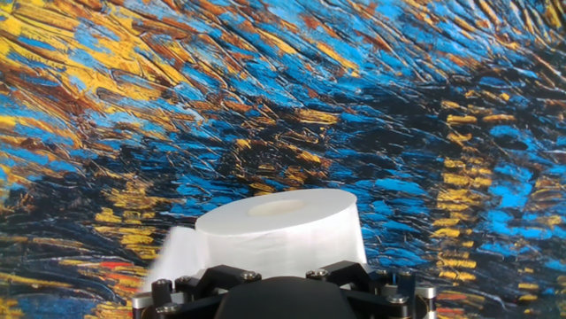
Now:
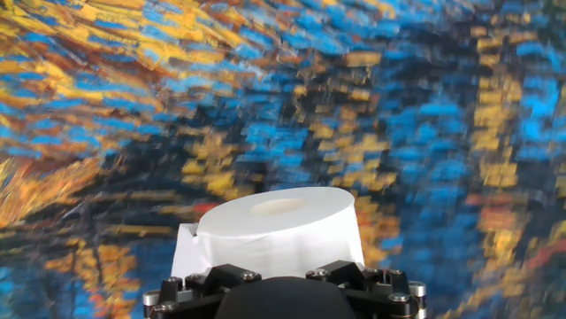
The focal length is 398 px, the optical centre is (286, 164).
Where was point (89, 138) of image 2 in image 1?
out of view
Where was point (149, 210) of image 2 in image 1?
[53, 257]
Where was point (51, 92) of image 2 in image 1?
out of view
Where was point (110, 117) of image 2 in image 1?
[20, 147]
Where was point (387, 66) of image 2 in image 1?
[345, 126]
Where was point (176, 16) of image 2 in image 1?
[111, 42]
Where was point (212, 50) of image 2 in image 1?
[148, 85]
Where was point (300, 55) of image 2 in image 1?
[248, 102]
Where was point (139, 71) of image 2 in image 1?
[61, 98]
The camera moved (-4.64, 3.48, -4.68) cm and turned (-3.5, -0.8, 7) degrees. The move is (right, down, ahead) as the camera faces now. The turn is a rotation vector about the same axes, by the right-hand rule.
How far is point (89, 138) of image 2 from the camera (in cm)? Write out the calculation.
In image 1: out of view, so can't triangulate
Depth: about 36.9 cm
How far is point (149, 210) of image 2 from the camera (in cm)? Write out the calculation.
In image 1: (53, 257)
Lens distortion: small
Corrected for the turn = (53, 257) rotated by (3.5, 0.8, -7) degrees = (75, 258)
Shift in x = 75 - 149 = -74 px
Pixels from centre = 75 - 286 = -211 px
Depth = (focal length * move right - pixels from centre * move ahead) / shift = (398 * (-4.64) - (-211) * (-4.68)) / (-74) = (-1846.72 - 987.48) / (-74) = -2834.2 / (-74) = 38.3 cm
